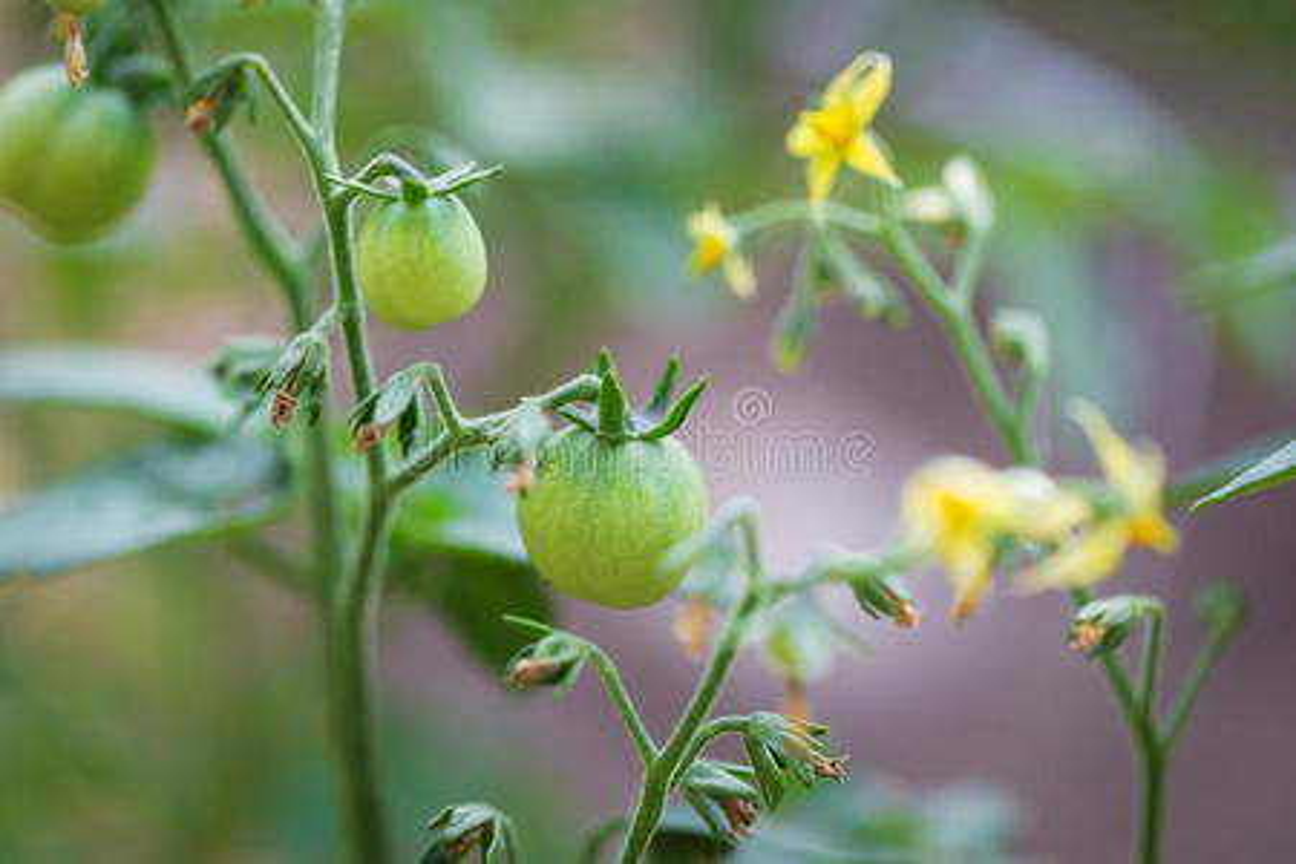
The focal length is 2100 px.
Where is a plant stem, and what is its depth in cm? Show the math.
Pixel: (963, 338)
Opposite edges: (894, 223), (1032, 462)
Size in the image = sqrt((1032 - 894)**2 + (462 - 223)**2) = 276 px
True size ~ 4.2 cm
Distance = focal length * true size / size in the image = 2100 * 4.2 / 276 = 32.0 cm
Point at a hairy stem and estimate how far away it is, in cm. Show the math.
Pixel: (1193, 684)
Opposite edges: (1167, 750), (1222, 629)
Size in the image = sqrt((1222 - 1167)**2 + (750 - 629)**2) = 133 px
True size ~ 2.0 cm
Distance = focal length * true size / size in the image = 2100 * 2.0 / 133 = 31.6 cm
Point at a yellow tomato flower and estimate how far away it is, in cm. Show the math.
Pixel: (1118, 525)
Opposite edges: (1081, 586), (1136, 447)
Size in the image = sqrt((1136 - 1081)**2 + (586 - 447)**2) = 149 px
True size ~ 1.9 cm
Distance = focal length * true size / size in the image = 2100 * 1.9 / 149 = 26.8 cm
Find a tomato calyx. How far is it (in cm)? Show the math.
Pixel: (646, 413)
Opposite edges: (563, 416), (704, 390)
Size in the image = sqrt((704 - 563)**2 + (416 - 390)**2) = 143 px
True size ~ 1.8 cm
Distance = focal length * true size / size in the image = 2100 * 1.8 / 143 = 26.4 cm
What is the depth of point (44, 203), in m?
0.306
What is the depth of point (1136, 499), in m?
0.269
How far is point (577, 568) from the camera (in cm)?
26.4
